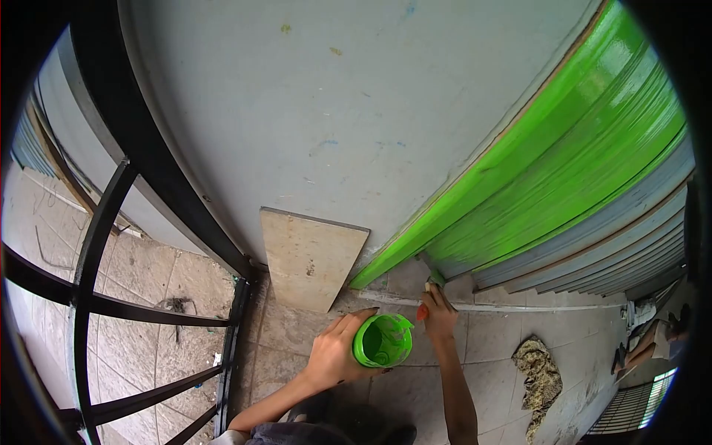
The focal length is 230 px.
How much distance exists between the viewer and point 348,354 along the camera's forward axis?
0.280 metres

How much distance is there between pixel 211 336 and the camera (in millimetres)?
437

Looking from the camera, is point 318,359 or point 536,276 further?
point 536,276

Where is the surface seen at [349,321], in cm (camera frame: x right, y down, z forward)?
(-0.5, 12.7, 30.2)

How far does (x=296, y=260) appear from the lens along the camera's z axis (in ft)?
1.053

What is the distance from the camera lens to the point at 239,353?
437mm

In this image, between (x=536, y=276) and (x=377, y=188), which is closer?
(x=377, y=188)

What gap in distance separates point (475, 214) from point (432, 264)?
21.3cm

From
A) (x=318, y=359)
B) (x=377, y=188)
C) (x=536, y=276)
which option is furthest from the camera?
(x=536, y=276)

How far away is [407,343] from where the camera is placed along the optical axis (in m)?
0.302

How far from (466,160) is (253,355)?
565 mm

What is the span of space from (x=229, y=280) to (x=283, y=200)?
0.404 m

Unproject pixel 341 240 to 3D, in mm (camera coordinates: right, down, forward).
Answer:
(-14, 12, 275)

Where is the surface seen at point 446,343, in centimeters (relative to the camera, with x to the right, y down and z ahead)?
(19.3, 23.5, 40.4)

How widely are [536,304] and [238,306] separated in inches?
39.13

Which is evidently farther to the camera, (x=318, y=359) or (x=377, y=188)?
(x=318, y=359)

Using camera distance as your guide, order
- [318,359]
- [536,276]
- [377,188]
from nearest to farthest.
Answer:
[377,188] → [318,359] → [536,276]

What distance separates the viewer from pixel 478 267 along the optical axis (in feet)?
1.403

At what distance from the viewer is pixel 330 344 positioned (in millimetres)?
281

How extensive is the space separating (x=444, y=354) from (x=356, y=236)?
33.8 centimetres

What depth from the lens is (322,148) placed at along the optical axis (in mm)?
152

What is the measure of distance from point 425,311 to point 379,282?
174 mm

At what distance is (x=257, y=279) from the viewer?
0.525 metres
